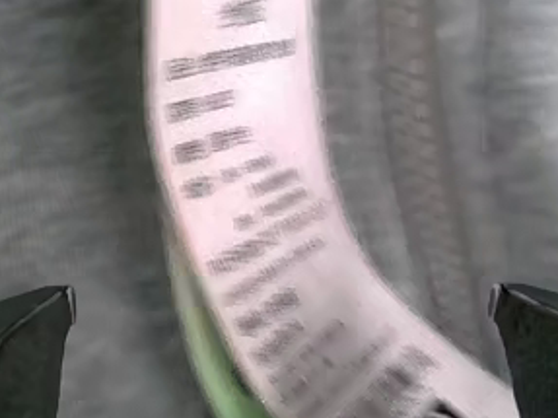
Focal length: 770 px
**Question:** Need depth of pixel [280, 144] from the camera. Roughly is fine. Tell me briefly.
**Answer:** The depth of pixel [280, 144] is 12 cm.

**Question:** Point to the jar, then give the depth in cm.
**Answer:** This photo doesn't show any jar.

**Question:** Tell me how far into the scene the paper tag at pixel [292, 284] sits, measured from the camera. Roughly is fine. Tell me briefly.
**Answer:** The paper tag at pixel [292, 284] has a depth from the camera of 11 cm.

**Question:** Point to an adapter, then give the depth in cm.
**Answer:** This photo doesn't show any adapter.

